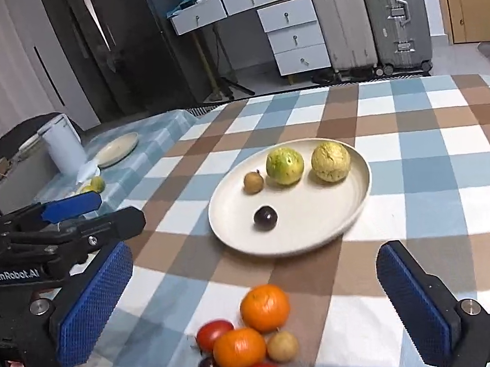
<question>Using clock directions with 12 straight ahead, is the yellow-green fruit near 331,161 nearer 3 o'clock or 9 o'clock for someone in front of the camera facing it?
Options: 9 o'clock | 3 o'clock</question>
<answer>9 o'clock</answer>
<question>Of the two sideways gaps around the yellow-green fruit near 331,161, is the gap to the left border the smaller one?
Options: no | yes</question>
<answer>no</answer>
